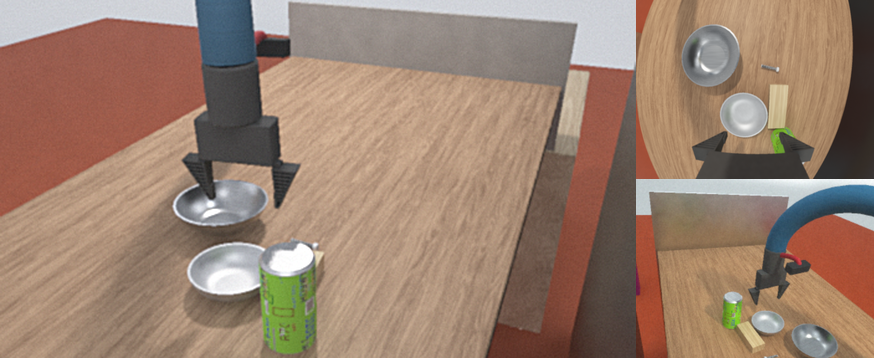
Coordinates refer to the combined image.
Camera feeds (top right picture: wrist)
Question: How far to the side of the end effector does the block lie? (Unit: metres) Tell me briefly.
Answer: From here, 0.059m right.

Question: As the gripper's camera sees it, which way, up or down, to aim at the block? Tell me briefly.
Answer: Up, in the image.

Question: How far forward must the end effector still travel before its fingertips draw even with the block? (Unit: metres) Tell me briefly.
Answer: Approximately 0.109m.

